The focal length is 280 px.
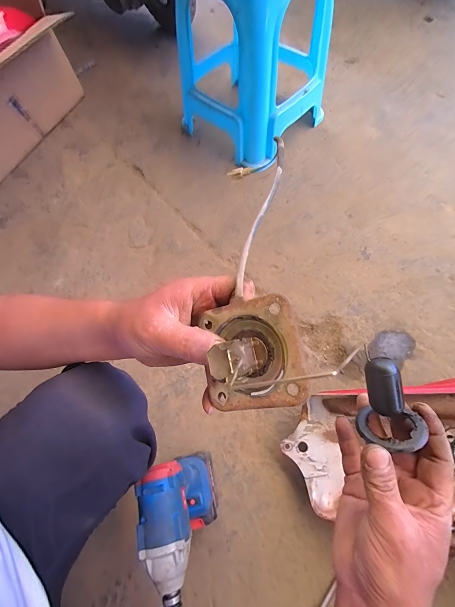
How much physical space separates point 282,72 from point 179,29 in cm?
52.4

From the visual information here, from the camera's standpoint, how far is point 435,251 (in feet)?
2.49

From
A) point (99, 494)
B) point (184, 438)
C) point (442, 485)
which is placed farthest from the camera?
point (184, 438)

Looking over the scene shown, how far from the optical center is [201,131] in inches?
39.46

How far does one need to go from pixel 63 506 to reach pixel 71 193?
0.94 m

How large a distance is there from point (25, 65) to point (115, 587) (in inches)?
54.05

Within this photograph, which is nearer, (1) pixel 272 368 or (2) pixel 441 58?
(1) pixel 272 368

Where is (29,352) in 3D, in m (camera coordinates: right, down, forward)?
(-0.218, 0.054, 0.304)

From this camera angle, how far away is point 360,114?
1.00m

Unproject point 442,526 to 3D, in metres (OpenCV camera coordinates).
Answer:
(0.167, 0.173, 0.215)

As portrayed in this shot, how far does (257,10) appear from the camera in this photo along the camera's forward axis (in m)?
0.64

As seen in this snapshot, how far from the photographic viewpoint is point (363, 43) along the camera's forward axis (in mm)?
1227

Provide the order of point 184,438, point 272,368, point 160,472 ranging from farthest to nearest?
point 184,438, point 160,472, point 272,368

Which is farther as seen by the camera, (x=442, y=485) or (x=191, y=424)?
(x=191, y=424)

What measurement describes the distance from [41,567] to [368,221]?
966mm

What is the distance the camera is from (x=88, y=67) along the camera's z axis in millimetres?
1220

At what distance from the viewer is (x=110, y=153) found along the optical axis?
3.193 feet

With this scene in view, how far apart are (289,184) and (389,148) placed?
14.72 inches

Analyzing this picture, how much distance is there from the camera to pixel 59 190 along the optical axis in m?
0.95

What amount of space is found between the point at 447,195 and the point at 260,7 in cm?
71.4

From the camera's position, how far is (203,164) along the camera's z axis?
0.97 metres

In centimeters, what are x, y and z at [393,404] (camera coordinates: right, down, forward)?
(13.5, 8.2, 22.5)

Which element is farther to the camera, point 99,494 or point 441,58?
point 441,58
